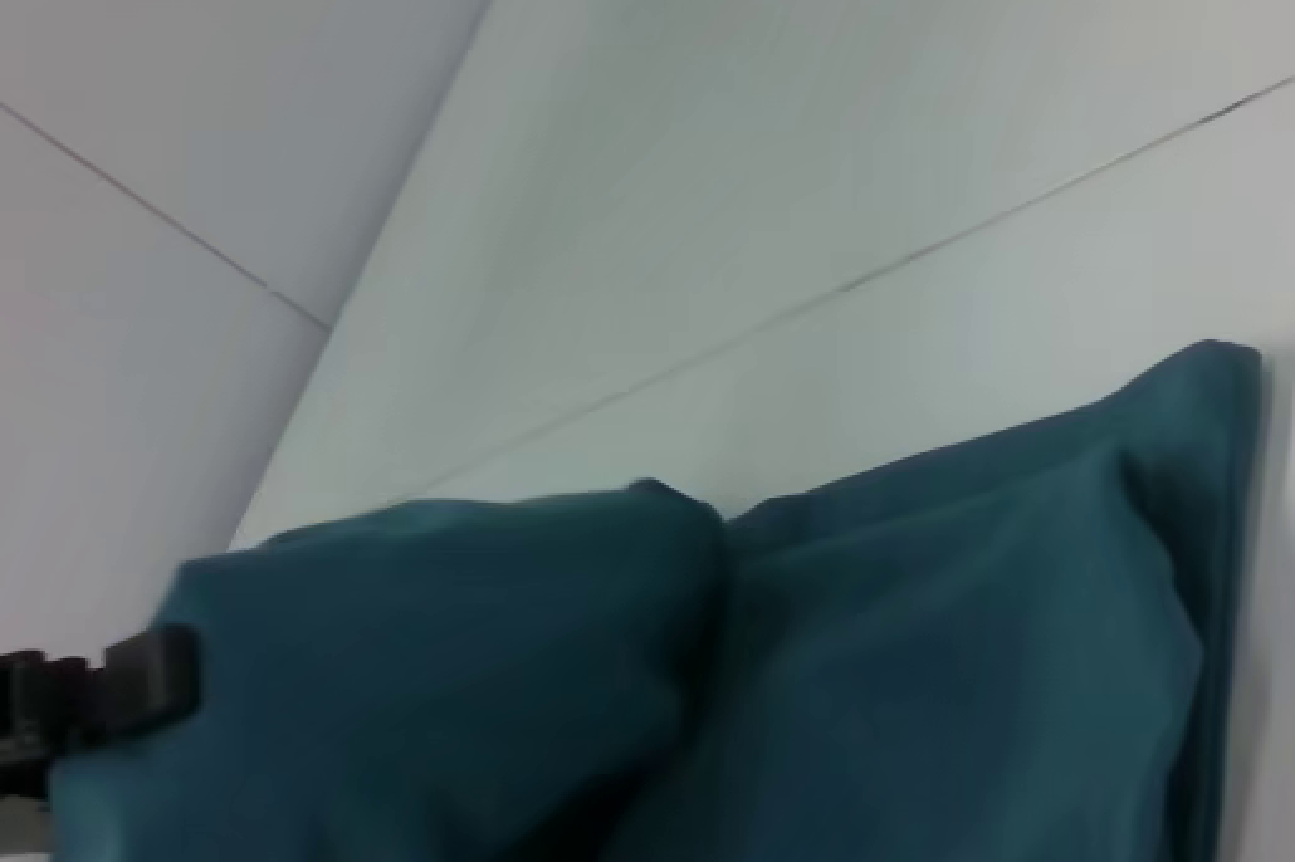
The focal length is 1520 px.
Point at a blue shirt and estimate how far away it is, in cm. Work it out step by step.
Position in the image: (964, 662)
Endpoints: (202, 678), (1230, 678)
Size in the image = 1230 - 202 = 1028 px
Actual size ≈ 23.4 cm
Distance = focal length × actual size / size in the image = 1520 × 23.4 / 1028 = 34.6 cm
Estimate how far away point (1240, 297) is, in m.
0.374
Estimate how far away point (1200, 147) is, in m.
0.418
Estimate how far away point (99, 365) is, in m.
0.963
